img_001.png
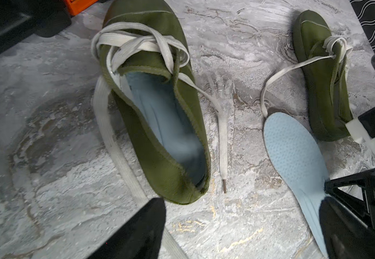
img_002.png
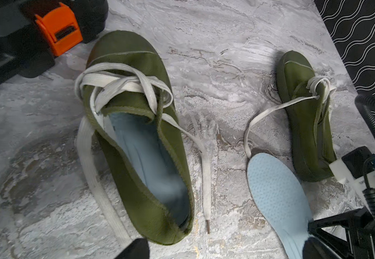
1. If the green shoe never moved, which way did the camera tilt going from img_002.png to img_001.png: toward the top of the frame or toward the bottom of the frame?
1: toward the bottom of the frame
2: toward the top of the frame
1
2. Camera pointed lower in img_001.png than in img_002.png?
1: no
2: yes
2
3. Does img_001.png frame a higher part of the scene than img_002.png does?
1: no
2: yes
1
